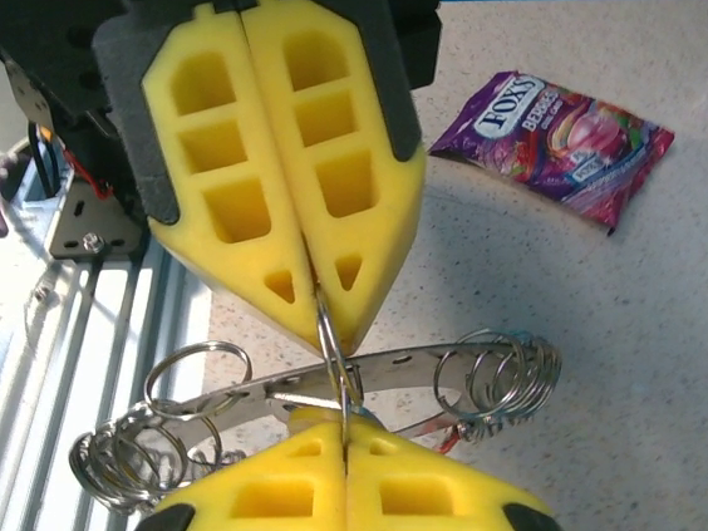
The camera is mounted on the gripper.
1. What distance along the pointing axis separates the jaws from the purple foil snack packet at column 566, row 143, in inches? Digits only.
12.7
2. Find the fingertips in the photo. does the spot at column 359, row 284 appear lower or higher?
higher
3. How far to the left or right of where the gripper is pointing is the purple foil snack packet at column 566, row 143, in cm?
right 17.8
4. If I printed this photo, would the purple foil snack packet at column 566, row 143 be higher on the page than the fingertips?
yes
